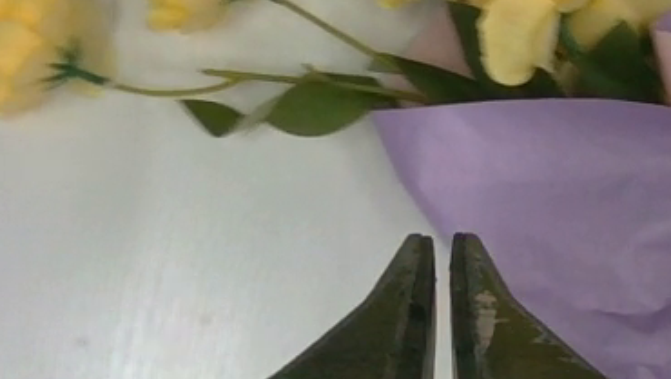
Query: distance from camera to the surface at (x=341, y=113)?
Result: Its depth is about 0.272 m.
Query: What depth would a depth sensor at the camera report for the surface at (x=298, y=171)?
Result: Roughly 0.296 m.
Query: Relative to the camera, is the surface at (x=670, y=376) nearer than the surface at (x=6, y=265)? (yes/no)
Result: Yes
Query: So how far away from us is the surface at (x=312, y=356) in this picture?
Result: Its depth is about 0.092 m.
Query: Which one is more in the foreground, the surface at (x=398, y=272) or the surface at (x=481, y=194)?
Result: The closer one is the surface at (x=398, y=272).
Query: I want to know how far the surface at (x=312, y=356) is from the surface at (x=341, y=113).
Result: Roughly 0.186 m.
